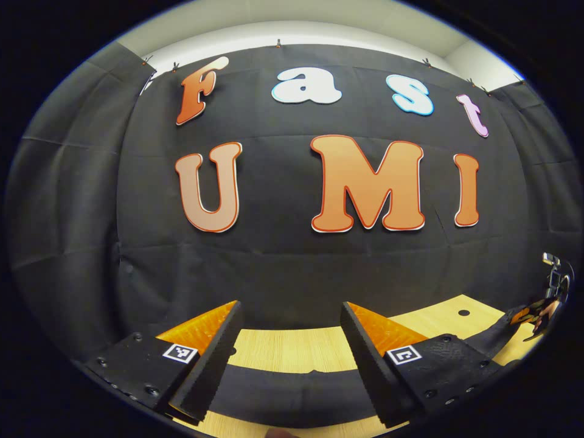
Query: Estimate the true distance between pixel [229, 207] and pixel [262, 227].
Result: 13.6 cm.
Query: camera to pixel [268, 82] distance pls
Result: 59.0 cm.
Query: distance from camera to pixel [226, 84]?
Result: 59.4 cm.
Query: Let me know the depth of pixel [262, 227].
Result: 59.3 cm.
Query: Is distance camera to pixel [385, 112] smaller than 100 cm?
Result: Yes.
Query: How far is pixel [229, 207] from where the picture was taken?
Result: 60.9 cm.
